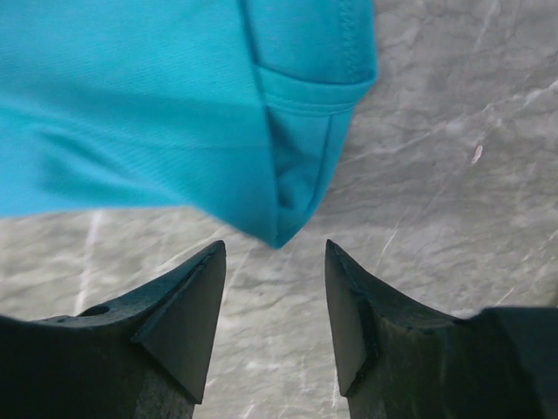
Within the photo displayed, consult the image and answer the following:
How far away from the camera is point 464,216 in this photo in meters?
0.180

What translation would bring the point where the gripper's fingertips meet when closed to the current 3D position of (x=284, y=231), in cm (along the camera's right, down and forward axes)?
(0.5, -0.8, 0.8)

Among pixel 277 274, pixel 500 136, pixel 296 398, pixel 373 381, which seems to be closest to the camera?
pixel 373 381

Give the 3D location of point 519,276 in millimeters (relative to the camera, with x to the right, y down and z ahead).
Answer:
(140, 41, 204)

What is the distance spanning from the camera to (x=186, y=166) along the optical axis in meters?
0.134

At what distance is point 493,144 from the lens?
16.1 centimetres

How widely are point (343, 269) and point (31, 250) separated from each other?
0.526 feet

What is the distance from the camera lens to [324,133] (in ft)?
0.479

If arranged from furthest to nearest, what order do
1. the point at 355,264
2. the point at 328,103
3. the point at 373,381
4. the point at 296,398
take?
1. the point at 296,398
2. the point at 328,103
3. the point at 355,264
4. the point at 373,381

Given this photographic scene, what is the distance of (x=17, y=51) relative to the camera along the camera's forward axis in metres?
0.119

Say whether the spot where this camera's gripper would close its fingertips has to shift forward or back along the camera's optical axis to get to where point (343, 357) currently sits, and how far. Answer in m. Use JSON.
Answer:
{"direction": "back", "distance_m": 0.053}

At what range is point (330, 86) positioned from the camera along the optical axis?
13.1cm

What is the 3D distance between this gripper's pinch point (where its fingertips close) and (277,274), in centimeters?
4.5

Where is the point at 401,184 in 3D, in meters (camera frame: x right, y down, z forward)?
(0.057, -0.011, 0.168)

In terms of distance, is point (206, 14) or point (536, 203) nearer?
point (206, 14)

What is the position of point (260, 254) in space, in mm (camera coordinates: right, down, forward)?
(-14, 25, 183)

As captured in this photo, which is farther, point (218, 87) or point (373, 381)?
point (218, 87)

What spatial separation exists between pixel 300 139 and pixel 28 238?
0.470 feet

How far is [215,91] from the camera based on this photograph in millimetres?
130

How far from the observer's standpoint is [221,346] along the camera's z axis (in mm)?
216

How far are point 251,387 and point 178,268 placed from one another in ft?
0.542

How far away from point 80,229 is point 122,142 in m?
0.067

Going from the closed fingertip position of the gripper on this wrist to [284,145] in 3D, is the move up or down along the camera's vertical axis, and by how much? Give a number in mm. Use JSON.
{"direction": "up", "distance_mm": 45}

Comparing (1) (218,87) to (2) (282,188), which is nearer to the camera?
(1) (218,87)

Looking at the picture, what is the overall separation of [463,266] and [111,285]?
199 mm

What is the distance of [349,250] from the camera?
0.608 ft

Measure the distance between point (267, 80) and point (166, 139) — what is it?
0.145ft
